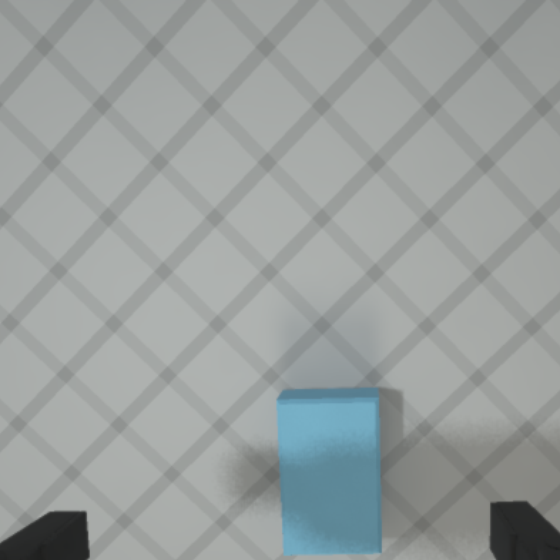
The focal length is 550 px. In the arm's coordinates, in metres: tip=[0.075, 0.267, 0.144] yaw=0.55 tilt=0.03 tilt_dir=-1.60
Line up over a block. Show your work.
Block: at (329, 470)
Going straight down, the gripper lands at: (311, 452)
Error right in the image ≈ 0.006 m
Error up in the image ≈ -0.007 m
Image right, in the arm's axes = (cos(yaw), sin(yaw)) = (cos(0.55), sin(0.55)) = (0.853, 0.523)
Image up, in the arm's axes = (-sin(yaw), cos(yaw)) = (-0.523, 0.853)
Move = error right × image right + error up × image up = 0.006 × (0.853, 0.523) + (-0.007) × (-0.523, 0.853) = (0.009, -0.003) m
New position = tip + move = (0.075, 0.267) + (0.009, -0.003) = (0.084, 0.264) m
Length of the move = √(0.009² + (-0.003)²) = 0.009 m
Already lined up (within 0.02 m)? 0.009 < 0.02, so yes
